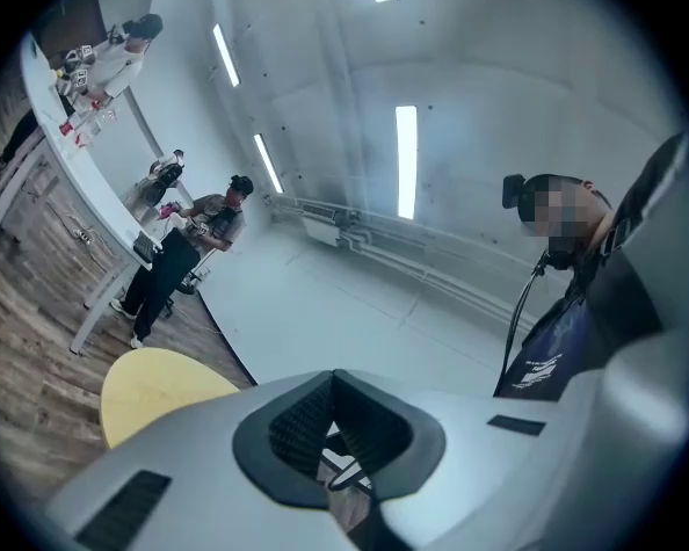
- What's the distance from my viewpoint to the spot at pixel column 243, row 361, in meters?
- 2.82m.
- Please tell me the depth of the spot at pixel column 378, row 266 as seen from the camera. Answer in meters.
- 3.68m.
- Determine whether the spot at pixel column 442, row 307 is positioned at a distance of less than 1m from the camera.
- No.
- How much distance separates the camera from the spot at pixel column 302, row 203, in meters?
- 4.27m.
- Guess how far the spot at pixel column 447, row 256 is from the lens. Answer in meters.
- 3.22m.
